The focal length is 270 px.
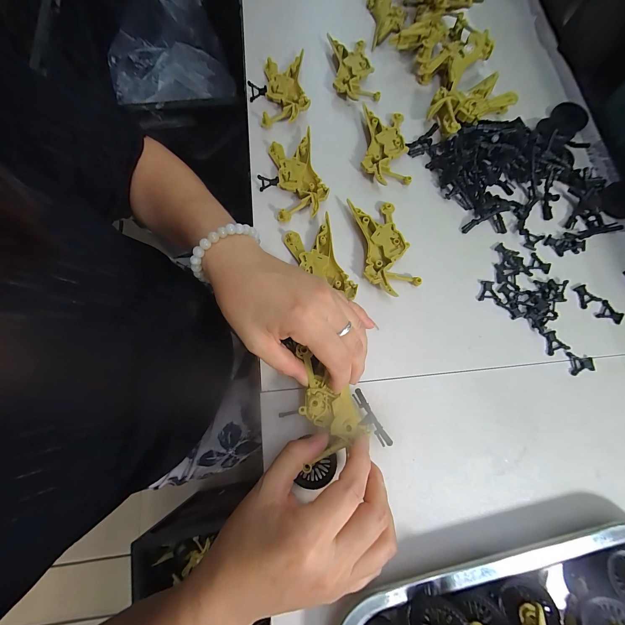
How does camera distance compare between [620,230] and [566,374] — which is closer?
[566,374]

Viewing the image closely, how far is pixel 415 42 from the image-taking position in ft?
1.056

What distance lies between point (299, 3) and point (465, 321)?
673mm

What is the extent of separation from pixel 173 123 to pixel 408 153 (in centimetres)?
46.4

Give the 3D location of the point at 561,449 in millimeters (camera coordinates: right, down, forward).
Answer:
(209, 115, 229)

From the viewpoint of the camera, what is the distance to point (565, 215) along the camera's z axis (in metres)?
0.284

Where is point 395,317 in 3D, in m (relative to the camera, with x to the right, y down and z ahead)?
(0.078, 0.005, 0.257)

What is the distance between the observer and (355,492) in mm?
159

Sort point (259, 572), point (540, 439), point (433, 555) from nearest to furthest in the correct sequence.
1. point (259, 572)
2. point (433, 555)
3. point (540, 439)

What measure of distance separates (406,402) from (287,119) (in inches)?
12.64

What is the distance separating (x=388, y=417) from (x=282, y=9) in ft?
2.577

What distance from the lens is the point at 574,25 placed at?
0.331 m

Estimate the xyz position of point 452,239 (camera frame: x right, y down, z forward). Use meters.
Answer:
(0.143, -0.075, 0.279)

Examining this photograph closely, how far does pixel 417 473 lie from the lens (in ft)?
0.735

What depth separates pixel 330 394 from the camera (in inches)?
8.31

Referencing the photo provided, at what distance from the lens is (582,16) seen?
1.058ft

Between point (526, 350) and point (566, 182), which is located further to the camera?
point (566, 182)

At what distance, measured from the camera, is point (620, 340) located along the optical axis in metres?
0.252

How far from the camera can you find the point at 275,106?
1.038 ft

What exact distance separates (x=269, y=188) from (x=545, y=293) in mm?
291

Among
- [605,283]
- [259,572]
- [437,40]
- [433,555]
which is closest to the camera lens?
[259,572]

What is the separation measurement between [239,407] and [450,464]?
0.270m

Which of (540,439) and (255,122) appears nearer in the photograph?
(540,439)
